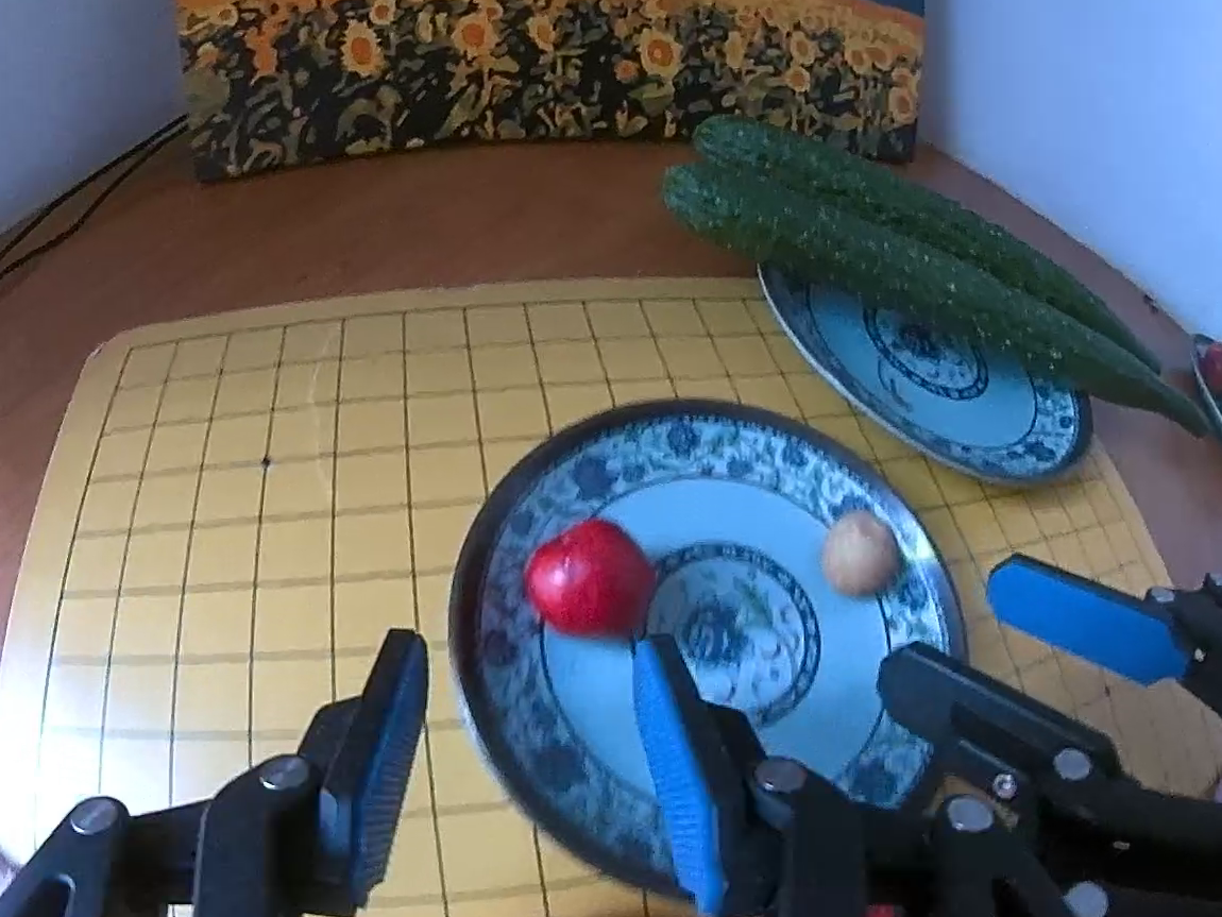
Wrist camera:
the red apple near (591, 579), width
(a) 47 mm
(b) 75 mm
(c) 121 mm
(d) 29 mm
d
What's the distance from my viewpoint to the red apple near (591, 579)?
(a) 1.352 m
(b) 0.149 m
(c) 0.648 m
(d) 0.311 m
b
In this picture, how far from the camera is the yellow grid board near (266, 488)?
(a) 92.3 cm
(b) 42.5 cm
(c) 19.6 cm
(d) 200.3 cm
c
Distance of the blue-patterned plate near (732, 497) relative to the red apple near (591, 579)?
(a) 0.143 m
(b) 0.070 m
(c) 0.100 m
b
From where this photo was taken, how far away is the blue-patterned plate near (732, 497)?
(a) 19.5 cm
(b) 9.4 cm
a
